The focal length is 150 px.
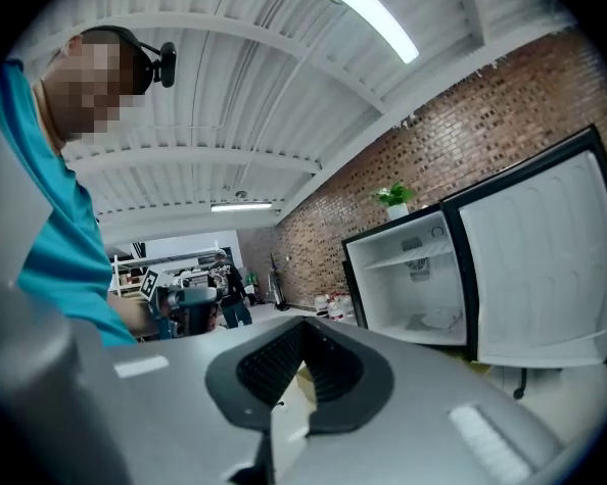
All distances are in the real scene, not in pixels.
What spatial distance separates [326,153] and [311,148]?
0.313 meters

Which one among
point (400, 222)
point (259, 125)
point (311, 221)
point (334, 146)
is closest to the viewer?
point (400, 222)

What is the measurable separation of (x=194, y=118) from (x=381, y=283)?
245.9cm

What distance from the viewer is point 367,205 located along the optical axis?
2.220 meters

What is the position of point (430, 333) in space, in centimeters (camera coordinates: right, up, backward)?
(45.1, -32.8, -40.5)

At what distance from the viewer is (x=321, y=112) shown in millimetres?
1744

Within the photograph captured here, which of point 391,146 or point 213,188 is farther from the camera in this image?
point 213,188

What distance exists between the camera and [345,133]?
7.119 feet

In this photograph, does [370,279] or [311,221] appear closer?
[370,279]

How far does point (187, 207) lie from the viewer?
2968 millimetres

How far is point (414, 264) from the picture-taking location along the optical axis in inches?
22.54

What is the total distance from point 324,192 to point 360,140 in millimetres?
1177

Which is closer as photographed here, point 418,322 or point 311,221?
point 418,322

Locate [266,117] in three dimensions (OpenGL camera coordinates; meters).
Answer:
(-0.493, 1.613, -1.642)

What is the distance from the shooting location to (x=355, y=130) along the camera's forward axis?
2.078 metres

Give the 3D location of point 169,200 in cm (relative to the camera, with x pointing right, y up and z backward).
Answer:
(-285.4, 87.6, -261.2)

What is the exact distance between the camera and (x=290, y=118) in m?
1.769

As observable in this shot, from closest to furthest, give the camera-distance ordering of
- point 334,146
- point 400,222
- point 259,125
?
point 400,222
point 259,125
point 334,146

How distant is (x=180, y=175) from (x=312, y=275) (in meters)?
3.300

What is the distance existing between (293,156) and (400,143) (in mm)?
1761

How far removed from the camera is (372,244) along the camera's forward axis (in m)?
0.690

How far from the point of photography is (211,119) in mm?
1423

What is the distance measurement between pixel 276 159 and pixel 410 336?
2780 mm
